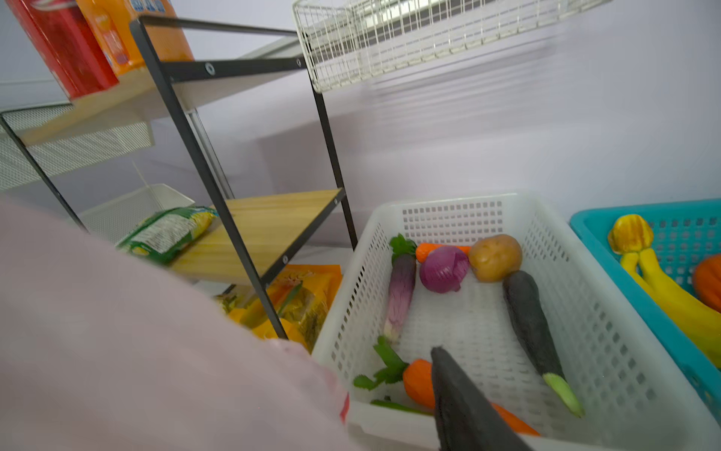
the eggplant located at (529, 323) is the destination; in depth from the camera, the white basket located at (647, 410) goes farther
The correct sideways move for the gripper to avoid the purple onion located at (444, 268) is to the left.
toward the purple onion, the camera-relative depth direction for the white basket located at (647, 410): farther
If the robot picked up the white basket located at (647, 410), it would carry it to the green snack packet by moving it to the left in the frame.
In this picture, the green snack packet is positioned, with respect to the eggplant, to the left.
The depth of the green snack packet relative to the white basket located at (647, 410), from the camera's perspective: farther.
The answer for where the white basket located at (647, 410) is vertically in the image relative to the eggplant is down.
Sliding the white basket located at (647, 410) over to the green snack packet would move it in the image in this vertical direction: up.
